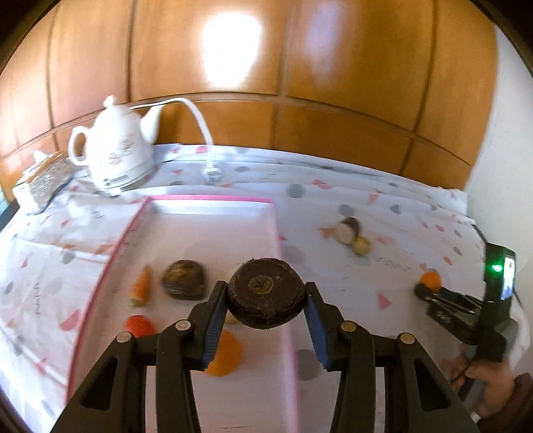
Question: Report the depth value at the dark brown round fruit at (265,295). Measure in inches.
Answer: roughly 3.9 in

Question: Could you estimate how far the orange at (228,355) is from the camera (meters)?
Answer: roughly 0.126 m

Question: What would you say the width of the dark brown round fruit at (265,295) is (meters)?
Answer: roughly 0.040 m

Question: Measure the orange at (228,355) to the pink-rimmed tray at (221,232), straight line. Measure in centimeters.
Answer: roughly 16.6 cm

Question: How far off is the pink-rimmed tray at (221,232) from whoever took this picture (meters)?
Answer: roughly 0.264 m

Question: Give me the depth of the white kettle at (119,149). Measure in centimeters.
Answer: roughly 27.7 cm

